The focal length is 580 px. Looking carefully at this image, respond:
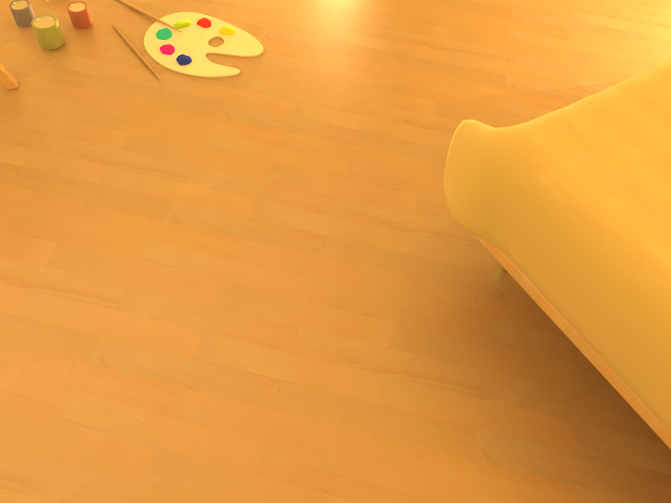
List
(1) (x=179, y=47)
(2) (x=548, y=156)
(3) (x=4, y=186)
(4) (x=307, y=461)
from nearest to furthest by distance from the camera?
(2) (x=548, y=156) < (4) (x=307, y=461) < (3) (x=4, y=186) < (1) (x=179, y=47)

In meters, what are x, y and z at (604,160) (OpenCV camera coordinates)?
(0.48, -0.16, 1.03)

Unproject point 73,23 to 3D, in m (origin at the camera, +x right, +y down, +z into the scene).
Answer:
(-0.82, -0.71, 1.82)

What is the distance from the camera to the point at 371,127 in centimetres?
166

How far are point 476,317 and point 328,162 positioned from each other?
1.89 feet

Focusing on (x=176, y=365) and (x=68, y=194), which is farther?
(x=68, y=194)

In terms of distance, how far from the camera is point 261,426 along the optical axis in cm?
114

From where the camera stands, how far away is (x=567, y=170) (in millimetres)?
1011

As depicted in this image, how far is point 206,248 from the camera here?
1380 millimetres

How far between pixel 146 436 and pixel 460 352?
2.19ft

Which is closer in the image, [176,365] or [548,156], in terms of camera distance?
[548,156]

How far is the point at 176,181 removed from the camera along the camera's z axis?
1494mm

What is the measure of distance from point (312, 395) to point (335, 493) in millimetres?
194

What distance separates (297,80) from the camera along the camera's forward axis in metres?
1.76

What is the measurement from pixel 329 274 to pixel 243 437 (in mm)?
419

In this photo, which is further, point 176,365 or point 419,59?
point 419,59

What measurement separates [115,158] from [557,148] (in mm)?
1091

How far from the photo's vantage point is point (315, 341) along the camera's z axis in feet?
4.12

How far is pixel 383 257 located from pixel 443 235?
17 cm

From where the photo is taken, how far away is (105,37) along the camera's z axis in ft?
5.96

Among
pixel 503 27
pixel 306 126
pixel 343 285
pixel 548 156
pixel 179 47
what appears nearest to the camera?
pixel 548 156

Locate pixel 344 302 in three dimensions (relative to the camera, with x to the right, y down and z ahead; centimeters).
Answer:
(2, 12, 132)

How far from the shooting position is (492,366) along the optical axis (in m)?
1.25
